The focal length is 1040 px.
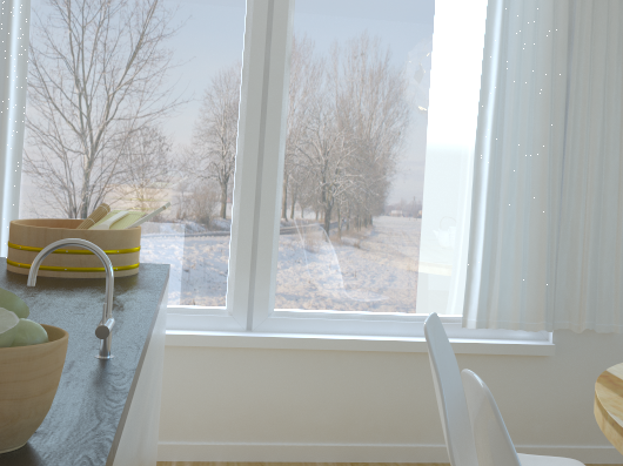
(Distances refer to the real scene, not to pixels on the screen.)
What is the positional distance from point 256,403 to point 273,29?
162 cm

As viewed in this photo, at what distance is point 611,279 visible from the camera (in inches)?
183

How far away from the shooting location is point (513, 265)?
4.56 metres

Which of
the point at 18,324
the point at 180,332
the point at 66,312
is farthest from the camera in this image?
the point at 180,332

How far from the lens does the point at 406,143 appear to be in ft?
15.3

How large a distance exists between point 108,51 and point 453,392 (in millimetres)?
2262

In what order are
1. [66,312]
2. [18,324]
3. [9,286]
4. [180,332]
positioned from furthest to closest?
[180,332], [9,286], [66,312], [18,324]

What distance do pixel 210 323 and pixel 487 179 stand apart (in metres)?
1.36

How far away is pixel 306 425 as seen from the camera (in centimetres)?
464

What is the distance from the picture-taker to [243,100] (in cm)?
457

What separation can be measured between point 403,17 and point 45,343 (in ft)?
11.5

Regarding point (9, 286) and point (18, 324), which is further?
point (9, 286)

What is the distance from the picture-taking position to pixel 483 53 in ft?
14.9

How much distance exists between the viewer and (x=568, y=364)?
4.73 metres

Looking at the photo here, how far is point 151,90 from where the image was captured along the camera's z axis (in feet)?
14.9

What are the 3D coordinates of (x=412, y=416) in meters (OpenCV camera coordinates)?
(0.45, 0.81, 4.68)

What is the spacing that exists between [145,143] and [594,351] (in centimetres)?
222

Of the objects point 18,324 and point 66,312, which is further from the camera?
point 66,312

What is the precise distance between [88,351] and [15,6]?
8.74ft

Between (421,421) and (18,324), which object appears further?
(421,421)

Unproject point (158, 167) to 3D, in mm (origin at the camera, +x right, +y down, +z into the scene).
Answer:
(-658, -288, 4573)

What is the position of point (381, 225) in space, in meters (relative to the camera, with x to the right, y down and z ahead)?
(0.31, -0.03, 4.69)

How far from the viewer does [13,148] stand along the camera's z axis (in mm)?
4381
